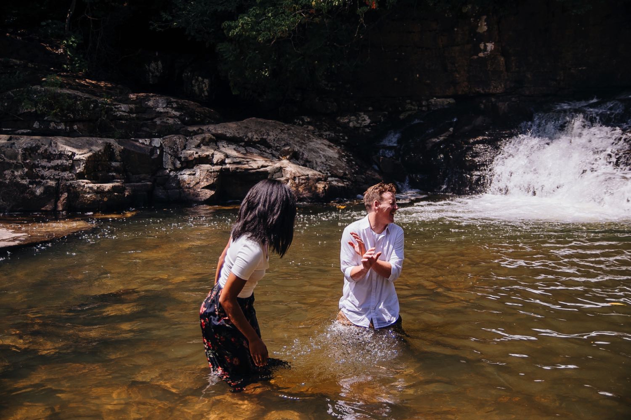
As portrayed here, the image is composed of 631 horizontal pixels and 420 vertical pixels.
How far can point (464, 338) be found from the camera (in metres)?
4.23

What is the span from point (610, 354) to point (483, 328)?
3.29 feet

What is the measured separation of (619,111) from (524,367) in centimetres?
1284

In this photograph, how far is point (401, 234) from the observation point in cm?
385

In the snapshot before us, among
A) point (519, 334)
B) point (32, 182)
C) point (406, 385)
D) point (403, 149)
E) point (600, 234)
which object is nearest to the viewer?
point (406, 385)

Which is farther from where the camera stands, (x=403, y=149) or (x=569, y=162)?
(x=403, y=149)

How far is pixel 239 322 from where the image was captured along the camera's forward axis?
112 inches

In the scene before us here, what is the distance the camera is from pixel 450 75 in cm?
1644

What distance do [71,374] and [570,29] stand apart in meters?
16.6

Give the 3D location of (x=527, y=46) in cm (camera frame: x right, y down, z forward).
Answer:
(674, -522, 1577)

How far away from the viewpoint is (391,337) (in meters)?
3.93

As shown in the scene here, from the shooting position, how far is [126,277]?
620cm

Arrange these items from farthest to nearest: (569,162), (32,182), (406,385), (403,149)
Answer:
1. (403,149)
2. (569,162)
3. (32,182)
4. (406,385)

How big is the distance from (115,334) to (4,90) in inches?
454

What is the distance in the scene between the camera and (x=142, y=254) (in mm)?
7375

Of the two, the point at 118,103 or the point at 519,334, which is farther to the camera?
the point at 118,103

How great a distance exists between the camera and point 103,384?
344cm

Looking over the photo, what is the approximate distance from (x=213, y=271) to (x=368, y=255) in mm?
3568

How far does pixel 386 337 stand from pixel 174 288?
2.93m

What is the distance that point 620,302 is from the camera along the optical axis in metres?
4.93

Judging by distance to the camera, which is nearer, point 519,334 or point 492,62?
point 519,334

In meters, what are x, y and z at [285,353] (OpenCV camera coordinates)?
(-0.24, 1.16, 3.99)

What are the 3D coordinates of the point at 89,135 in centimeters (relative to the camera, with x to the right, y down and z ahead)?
(-587, -195, 1286)
